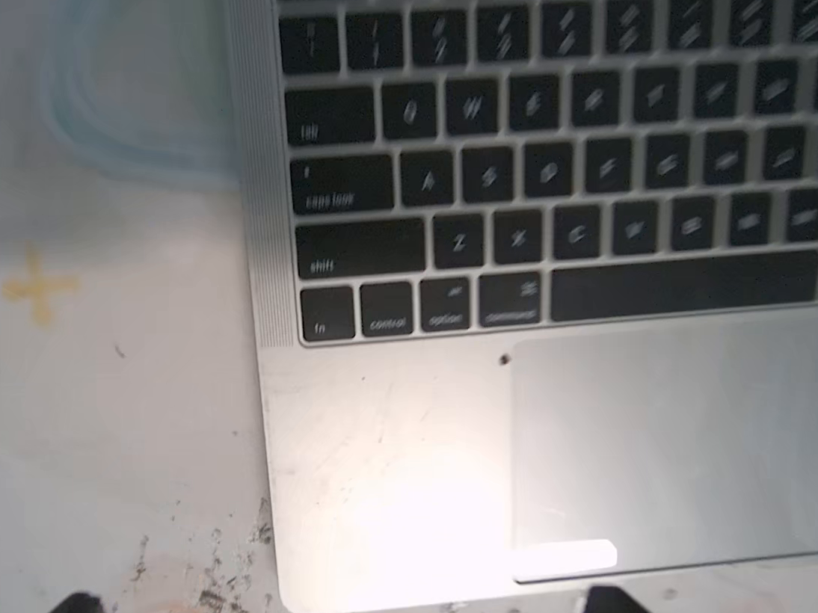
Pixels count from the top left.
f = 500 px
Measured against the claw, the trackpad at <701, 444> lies right.
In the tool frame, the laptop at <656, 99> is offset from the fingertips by 96 mm to the right, 73 mm up and 104 mm forward.
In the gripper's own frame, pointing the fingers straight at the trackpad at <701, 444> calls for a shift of 127 mm to the right and 33 mm down.
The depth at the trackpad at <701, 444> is 180 mm.
